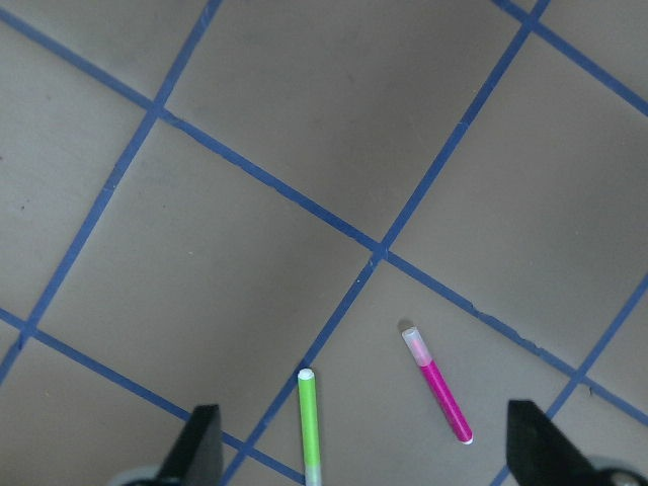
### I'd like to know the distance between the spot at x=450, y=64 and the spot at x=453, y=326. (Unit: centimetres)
I'd say 24 centimeters.

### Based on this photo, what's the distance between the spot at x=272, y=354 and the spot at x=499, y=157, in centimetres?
Around 28 centimeters, point to point.

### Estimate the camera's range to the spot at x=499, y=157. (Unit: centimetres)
Around 43 centimeters.

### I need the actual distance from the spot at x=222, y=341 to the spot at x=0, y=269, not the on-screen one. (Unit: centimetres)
That's roughly 21 centimeters.

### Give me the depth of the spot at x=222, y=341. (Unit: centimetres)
Somewhere near 45 centimeters.

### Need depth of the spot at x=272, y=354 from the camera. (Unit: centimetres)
It's 46 centimeters away.

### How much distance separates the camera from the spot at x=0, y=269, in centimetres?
43 centimeters or so.

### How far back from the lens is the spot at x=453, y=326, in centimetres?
46 centimeters.

